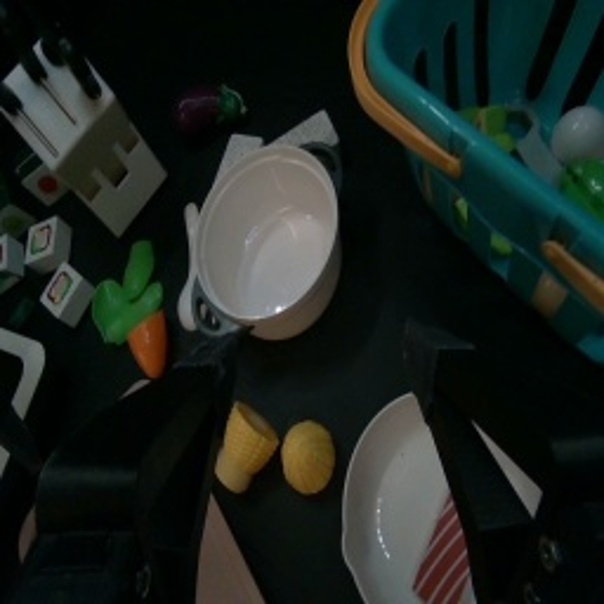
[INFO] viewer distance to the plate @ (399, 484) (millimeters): 256
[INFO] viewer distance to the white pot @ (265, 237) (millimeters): 349
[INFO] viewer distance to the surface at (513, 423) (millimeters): 82
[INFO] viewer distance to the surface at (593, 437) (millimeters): 73
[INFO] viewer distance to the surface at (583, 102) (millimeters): 278
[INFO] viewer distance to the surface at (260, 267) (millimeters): 344
